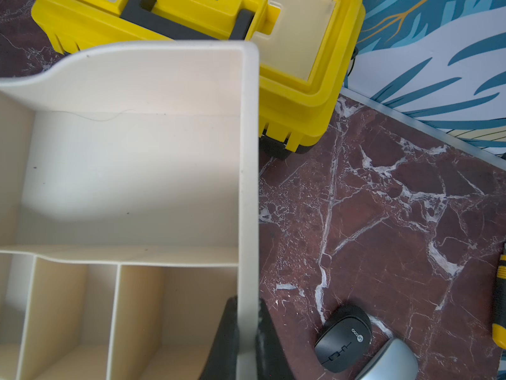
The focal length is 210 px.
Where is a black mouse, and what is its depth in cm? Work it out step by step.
Position in the image: (345, 333)
Endpoints: (319, 362), (367, 315)
Size in pixels = √((367 − 319)² + (362 − 315)²) = 67 px
Real size ≈ 10.1 cm
Depth = focal length × real size ÷ size in pixels = 210 × 10.1 ÷ 67 = 31.7 cm
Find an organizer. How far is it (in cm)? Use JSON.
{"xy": [305, 54], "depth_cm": 21.9}
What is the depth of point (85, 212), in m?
0.147
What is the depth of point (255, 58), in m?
0.093
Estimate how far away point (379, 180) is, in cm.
38.7
